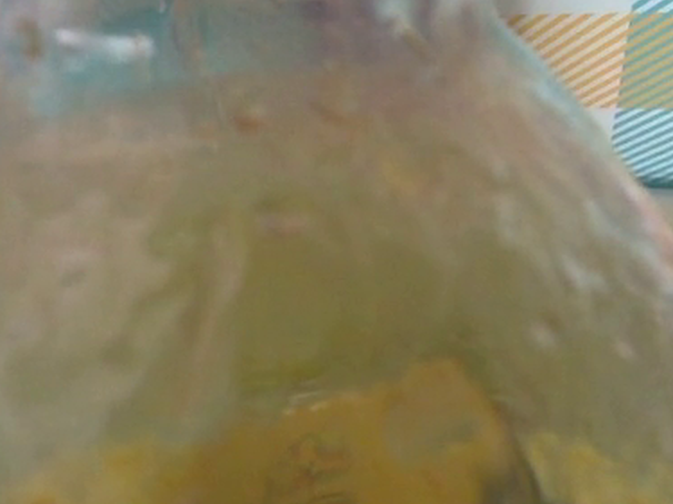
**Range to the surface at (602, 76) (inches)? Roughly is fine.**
That's 17in.

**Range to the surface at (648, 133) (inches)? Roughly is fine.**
That's 19in.

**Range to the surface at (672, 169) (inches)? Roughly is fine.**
That's 20in.

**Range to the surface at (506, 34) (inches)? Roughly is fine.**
That's 17in.

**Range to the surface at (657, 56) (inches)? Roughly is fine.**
That's 16in.

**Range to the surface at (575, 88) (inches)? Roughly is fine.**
That's 18in.

